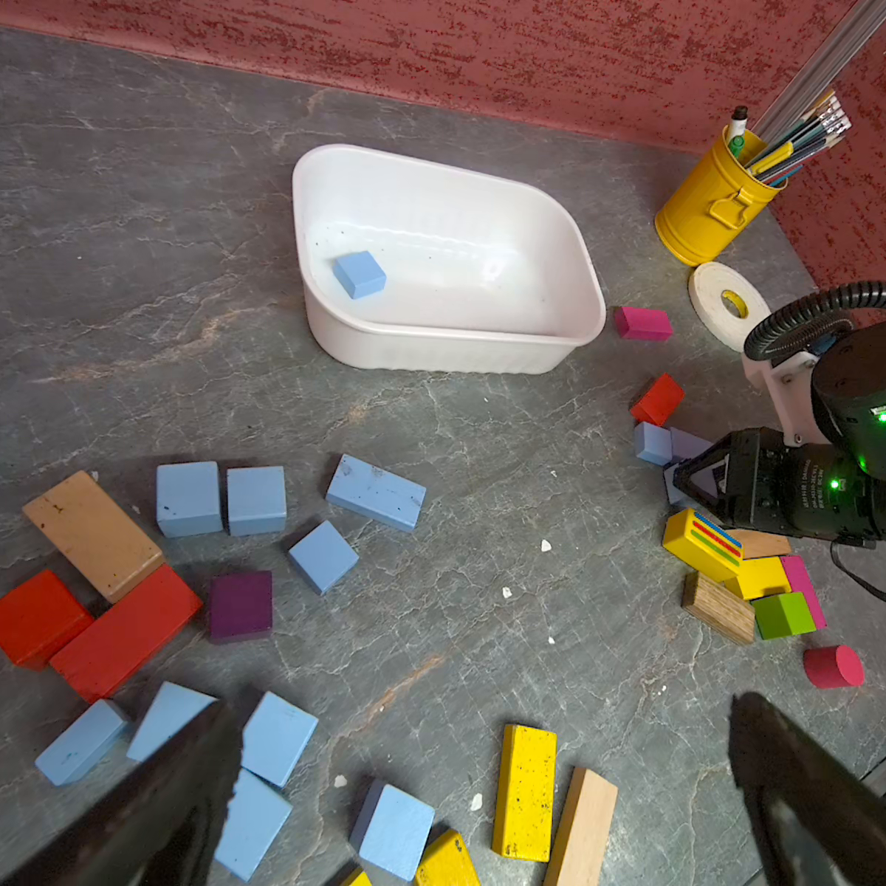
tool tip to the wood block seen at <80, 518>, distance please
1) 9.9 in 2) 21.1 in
1

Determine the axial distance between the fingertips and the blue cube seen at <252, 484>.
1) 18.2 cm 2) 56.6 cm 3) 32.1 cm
1

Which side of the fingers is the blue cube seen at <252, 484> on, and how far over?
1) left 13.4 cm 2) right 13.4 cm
1

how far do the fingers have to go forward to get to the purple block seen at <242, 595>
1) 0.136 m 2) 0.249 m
1

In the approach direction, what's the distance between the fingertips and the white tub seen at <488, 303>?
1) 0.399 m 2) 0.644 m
1

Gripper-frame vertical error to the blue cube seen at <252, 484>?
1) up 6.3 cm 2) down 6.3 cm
2

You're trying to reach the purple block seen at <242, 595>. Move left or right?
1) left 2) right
1

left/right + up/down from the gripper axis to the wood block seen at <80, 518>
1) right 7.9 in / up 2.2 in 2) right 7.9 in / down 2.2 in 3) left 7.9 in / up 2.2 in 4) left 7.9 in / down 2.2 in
4

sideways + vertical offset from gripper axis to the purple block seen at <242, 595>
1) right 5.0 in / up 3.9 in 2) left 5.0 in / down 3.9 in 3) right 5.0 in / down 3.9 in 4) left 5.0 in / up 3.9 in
2

